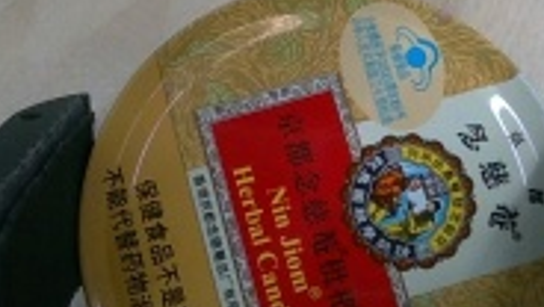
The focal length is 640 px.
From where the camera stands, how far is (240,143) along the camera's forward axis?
7.9 cm

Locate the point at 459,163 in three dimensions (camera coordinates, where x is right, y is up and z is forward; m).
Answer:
(0.023, -0.001, 0.079)

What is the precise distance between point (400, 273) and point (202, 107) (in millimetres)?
31

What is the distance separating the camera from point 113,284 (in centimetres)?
7.9

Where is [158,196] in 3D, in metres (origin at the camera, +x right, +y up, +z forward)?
(-0.014, -0.005, 0.079)

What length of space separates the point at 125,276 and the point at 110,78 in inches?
1.92

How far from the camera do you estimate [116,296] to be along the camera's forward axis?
0.260 ft

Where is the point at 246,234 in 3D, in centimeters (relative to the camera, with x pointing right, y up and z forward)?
(-0.3, -1.0, 7.9)

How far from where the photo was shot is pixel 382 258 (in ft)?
0.26

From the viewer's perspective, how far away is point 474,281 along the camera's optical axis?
7.9cm

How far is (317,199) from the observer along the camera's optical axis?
79mm

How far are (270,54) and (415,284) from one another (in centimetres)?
3.3

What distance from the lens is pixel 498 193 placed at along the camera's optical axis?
0.260 ft

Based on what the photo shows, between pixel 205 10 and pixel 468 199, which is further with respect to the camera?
pixel 205 10

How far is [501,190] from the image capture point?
0.08 m

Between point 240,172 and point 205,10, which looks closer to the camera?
point 240,172

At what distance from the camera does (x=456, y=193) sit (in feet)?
0.26

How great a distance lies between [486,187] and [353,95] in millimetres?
20

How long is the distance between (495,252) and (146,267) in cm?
4.2

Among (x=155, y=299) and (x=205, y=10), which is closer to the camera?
(x=155, y=299)
